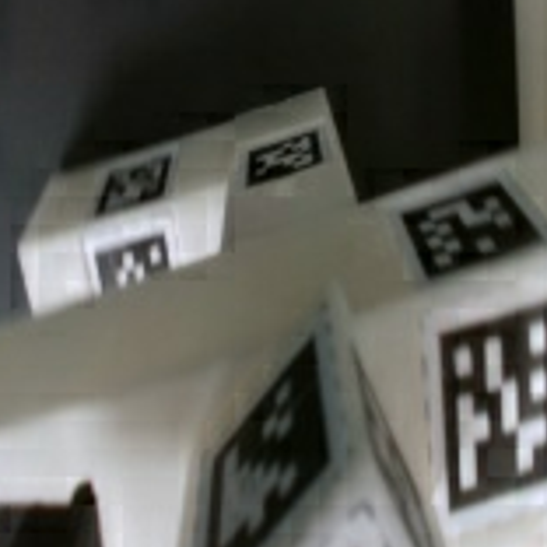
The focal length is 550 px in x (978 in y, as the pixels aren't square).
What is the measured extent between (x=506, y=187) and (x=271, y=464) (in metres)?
0.06

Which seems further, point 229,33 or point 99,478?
point 229,33

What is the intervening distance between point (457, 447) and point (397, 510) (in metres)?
0.03

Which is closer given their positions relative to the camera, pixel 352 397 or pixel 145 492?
pixel 352 397

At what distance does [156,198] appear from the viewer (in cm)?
15.5

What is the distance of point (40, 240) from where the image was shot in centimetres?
15.3

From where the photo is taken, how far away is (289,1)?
173 millimetres

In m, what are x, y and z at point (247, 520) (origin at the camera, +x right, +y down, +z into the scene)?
(-0.003, 0.017, 0.069)

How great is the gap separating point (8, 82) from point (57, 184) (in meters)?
0.02

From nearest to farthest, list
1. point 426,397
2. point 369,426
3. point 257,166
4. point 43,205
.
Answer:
point 369,426, point 426,397, point 257,166, point 43,205

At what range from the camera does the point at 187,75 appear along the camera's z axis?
0.18 m

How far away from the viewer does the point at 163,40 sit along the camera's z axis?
17.6 cm

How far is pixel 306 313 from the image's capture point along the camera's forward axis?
3.50 inches

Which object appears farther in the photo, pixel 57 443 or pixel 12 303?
pixel 12 303

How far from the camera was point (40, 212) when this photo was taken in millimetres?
165

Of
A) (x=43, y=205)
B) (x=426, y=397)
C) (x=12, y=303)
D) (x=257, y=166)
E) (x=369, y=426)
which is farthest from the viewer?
(x=12, y=303)

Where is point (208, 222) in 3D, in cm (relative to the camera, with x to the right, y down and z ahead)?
(-1.8, -0.8, 15.1)

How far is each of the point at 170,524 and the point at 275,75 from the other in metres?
0.11

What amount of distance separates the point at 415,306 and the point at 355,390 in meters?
0.02

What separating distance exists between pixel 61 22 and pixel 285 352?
123 mm

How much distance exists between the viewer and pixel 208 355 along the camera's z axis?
9.0 cm

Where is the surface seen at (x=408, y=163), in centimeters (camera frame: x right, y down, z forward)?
(4.5, -2.1, 18.4)

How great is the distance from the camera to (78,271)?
0.15 m
